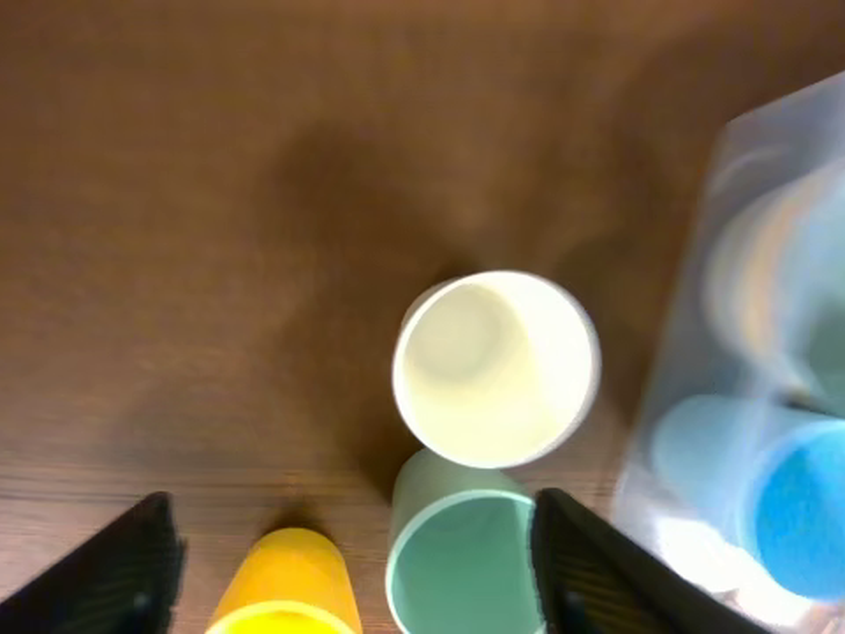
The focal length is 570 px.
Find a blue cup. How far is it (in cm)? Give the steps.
Location: (794, 478)
Opposite edges: (769, 573), (802, 411)
Span in the image = √((802 − 769)² + (573 − 411)²) = 165 px
True span ≈ 6.9 cm
Distance = focal length × true span / span in the image = 570 × 6.9 / 165 = 23.8 cm
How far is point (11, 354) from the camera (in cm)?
30.1
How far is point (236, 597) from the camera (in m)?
0.244
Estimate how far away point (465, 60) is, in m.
0.284
